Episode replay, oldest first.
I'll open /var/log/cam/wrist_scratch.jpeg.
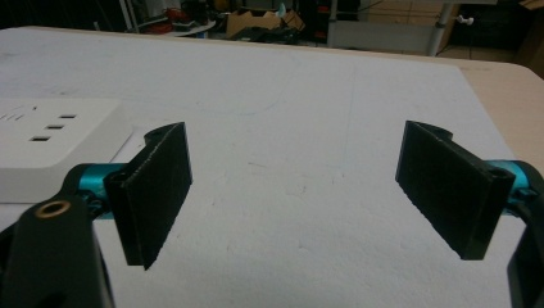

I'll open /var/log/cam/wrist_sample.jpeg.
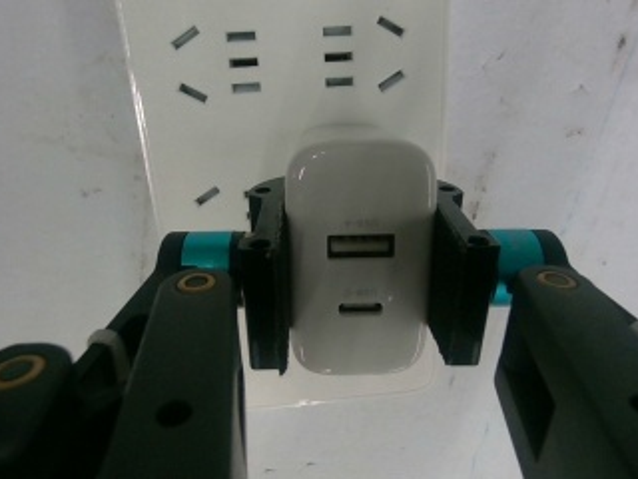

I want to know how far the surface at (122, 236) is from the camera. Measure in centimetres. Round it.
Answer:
Looks like 16 cm.
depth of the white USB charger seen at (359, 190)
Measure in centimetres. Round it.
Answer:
It's about 8 cm away.
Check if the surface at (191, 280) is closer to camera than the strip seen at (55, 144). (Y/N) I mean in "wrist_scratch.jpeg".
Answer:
Y.
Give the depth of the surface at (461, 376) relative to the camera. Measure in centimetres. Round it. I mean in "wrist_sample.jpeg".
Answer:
Depth: 19 cm.
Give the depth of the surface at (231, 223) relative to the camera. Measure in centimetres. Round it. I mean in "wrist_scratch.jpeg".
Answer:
Around 16 cm.
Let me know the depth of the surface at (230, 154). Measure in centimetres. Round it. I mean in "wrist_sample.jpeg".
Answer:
12 cm, roughly.
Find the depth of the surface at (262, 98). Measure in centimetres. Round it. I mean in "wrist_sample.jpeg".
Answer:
Approximately 12 cm.
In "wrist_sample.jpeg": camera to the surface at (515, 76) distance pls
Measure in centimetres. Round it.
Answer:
The surface at (515, 76) sits about 15 cm away.
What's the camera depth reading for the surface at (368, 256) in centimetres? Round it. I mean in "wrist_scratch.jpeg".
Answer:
I'd estimate 14 cm.
